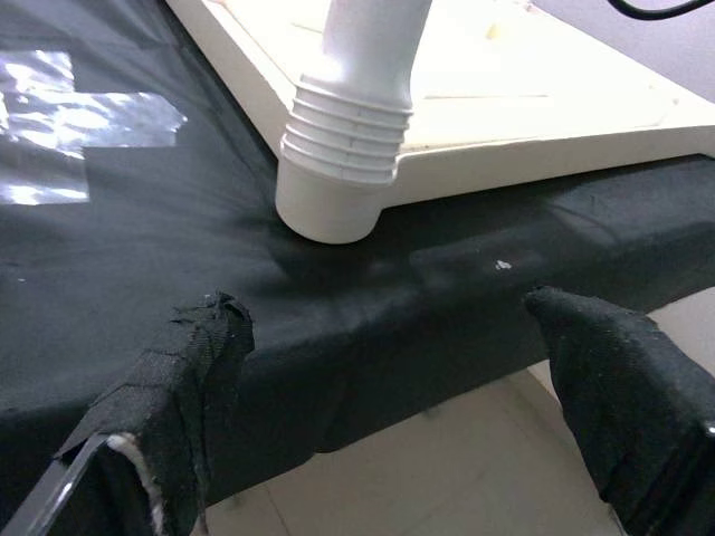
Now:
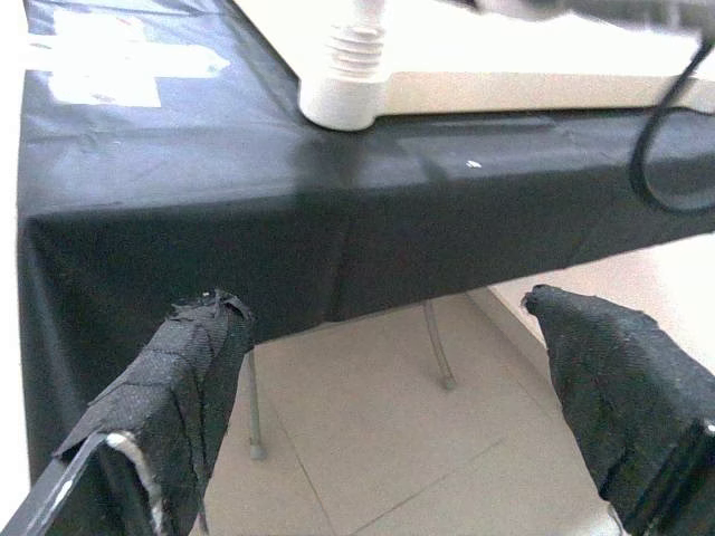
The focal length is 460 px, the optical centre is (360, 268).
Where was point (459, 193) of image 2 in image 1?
[479, 307]
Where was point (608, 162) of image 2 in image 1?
[636, 240]
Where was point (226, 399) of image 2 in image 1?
on the gripper
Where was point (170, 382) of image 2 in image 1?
on the gripper
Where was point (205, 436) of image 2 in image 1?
on the gripper
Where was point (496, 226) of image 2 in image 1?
[516, 328]
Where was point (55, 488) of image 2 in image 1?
on the gripper
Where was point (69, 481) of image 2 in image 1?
on the gripper
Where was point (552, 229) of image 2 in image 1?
hidden
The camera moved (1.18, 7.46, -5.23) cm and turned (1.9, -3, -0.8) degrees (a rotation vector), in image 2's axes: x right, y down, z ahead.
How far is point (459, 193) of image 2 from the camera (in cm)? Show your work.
Match in image 1: (479, 307)
Lens distortion: small
Corrected for the turn = (479, 307) rotated by (-1.9, 3, 0.8) degrees = (505, 325)
Disparity in y = 325 - 193 = 132 px
Pixels from centre = 325 - 268 = 57 px
Depth = (focal length * move down - pixels from centre * move ahead) / disparity = (460 * 7.46 - 57 * (-5.23)) / 132 = (3431.6 - (-298.11)) / 132 = 3729.71 / 132 = 28.3 cm
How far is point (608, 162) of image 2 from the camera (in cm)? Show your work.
Match in image 1: (636, 240)
Lens distortion: small
Corrected for the turn = (636, 240) rotated by (-1.9, 3, 0.8) degrees = (670, 259)
Disparity in y = 259 - 162 = 97 px
Pixels from centre = 259 - 268 = -9 px
Depth = (focal length * move down - pixels from centre * move ahead) / disparity = (460 * 7.46 - (-9) * (-5.23)) / 97 = (3431.6 - 47.07) / 97 = 3384.53 / 97 = 34.9 cm
